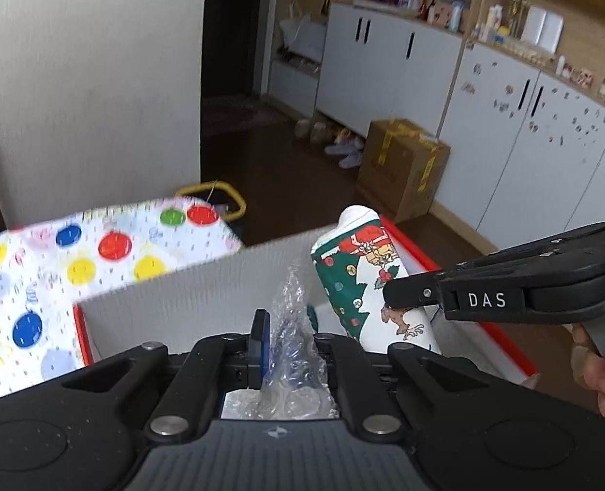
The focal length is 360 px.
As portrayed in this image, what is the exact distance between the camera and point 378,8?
67.83 inches

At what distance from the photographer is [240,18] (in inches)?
92.02

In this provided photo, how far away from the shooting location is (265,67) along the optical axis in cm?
259.7

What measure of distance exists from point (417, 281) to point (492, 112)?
61.34 inches

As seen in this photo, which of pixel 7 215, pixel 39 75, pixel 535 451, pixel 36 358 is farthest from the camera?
pixel 7 215

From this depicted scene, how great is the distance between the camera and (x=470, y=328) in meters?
0.256

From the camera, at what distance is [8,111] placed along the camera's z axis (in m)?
0.704

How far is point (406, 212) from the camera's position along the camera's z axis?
5.638ft

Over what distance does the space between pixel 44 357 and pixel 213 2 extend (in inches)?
105.04

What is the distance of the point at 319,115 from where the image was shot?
2.366m

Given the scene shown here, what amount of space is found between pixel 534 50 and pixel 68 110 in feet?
6.068

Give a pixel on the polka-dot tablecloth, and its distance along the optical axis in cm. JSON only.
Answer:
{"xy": [4, 287], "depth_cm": 30.1}

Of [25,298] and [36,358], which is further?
[25,298]

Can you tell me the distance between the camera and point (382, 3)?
181.3 centimetres

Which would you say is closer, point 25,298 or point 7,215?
point 25,298

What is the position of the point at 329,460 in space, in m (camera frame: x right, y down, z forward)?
(0.005, 0.034, 0.051)

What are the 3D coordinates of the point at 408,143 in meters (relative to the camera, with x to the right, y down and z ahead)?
(0.480, -0.448, 1.525)

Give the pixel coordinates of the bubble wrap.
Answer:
(289, 345)

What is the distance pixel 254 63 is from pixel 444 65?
65.82 inches
